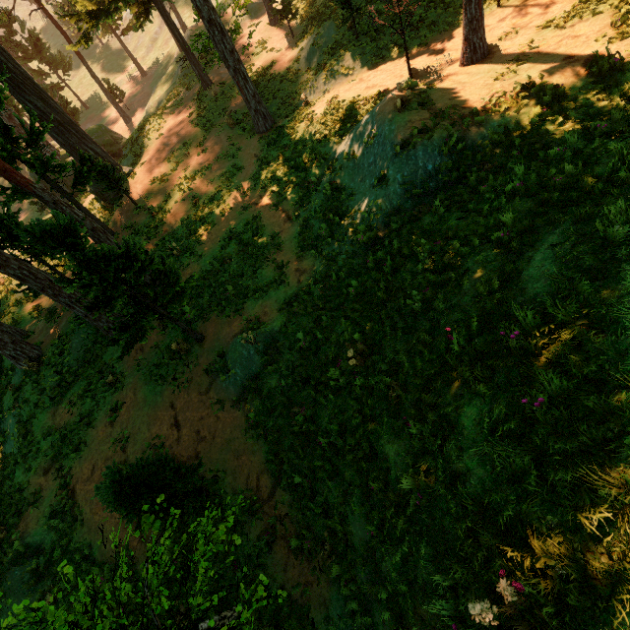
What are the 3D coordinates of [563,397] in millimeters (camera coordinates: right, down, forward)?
(2361, 781, 2992)

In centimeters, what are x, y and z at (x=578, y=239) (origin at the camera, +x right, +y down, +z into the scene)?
(344, -98, 411)

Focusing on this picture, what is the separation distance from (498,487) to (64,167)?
2000 cm

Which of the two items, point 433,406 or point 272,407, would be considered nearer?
point 433,406

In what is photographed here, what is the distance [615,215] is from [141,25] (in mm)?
34486

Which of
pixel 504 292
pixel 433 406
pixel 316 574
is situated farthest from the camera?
pixel 316 574

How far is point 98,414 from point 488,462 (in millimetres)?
13148

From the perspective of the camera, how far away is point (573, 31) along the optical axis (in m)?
9.43

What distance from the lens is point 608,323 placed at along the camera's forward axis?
3.07m

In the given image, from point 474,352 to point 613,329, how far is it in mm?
1494

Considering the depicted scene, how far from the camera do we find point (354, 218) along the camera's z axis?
10.9 metres

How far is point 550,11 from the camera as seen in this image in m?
10.9

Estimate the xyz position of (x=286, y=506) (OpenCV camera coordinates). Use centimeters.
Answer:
(-74, 508, 835)

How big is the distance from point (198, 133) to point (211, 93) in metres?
4.63

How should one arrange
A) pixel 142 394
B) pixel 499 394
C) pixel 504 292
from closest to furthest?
pixel 499 394, pixel 504 292, pixel 142 394

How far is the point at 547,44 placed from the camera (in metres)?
9.70

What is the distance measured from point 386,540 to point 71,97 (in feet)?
226

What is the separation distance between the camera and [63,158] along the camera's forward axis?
29234 millimetres

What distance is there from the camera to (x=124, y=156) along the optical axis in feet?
91.3

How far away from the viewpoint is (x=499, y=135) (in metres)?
8.80

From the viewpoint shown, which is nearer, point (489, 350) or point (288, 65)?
point (489, 350)

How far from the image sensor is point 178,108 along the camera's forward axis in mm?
25781

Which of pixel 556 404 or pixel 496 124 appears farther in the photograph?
pixel 496 124
